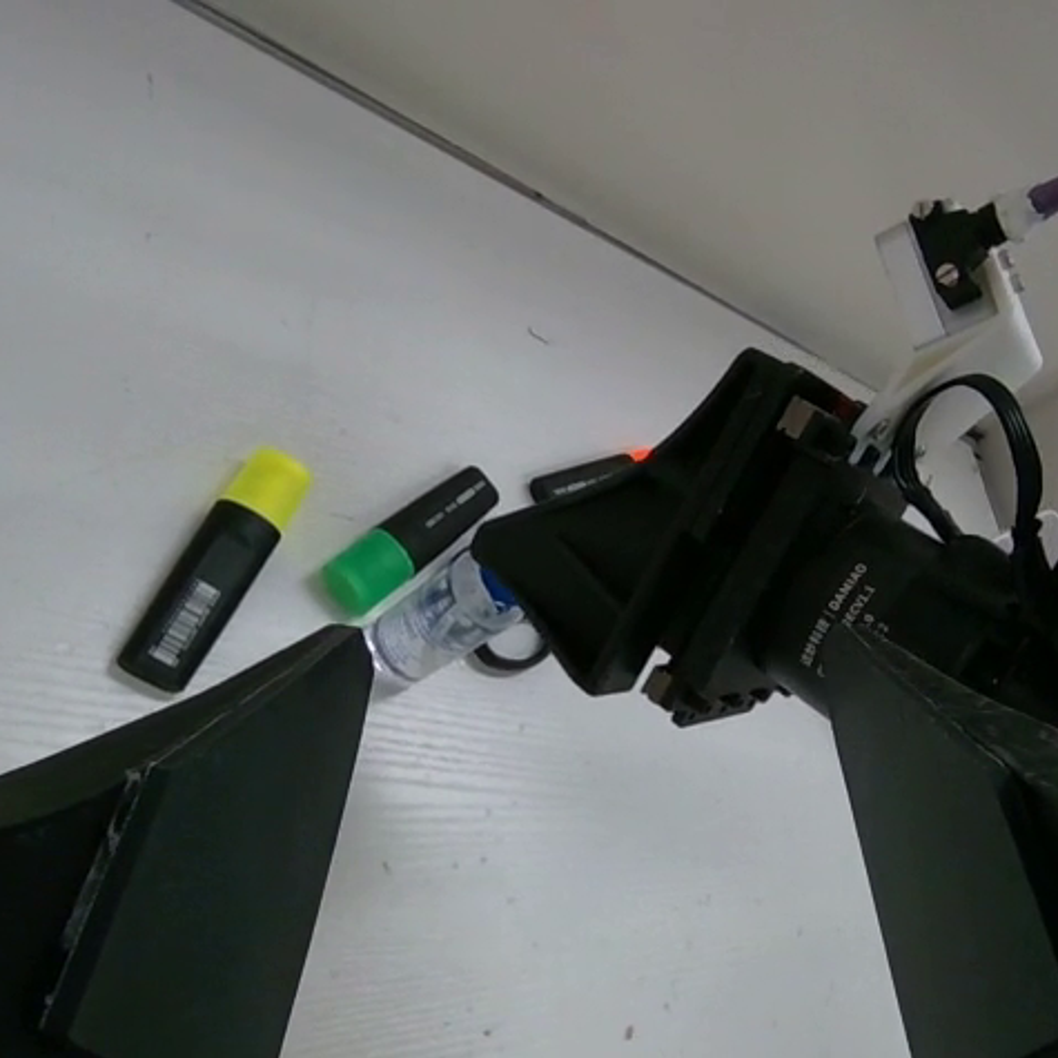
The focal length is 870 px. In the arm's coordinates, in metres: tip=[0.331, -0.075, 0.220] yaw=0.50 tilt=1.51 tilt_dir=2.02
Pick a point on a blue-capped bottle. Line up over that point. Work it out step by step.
Blue-capped bottle: at (459, 606)
Where the gripper would land: (197, 881)
Gap right in the image ≈ 0.044 m
Gap up in the image ≈ 0.087 m
Image right, in the arm's axes = (cos(yaw), sin(yaw)) = (cos(0.50), sin(0.50)) = (0.878, 0.479)
Image up, in the arm's axes = (-sin(yaw), cos(yaw)) = (-0.479, 0.878)
Move = gap right × image right + gap up × image up = 0.044 × (0.878, 0.479) + 0.087 × (-0.479, 0.878) = (-0.003, 0.097) m
New position = tip + move = (0.331, -0.075) + (-0.003, 0.097) = (0.328, 0.022) m
Length of the move = √((-0.003)² + 0.097²) = 0.097 m
Lined up to begin with (within 0.02 m)? 0.097 ≥ 0.02, so no
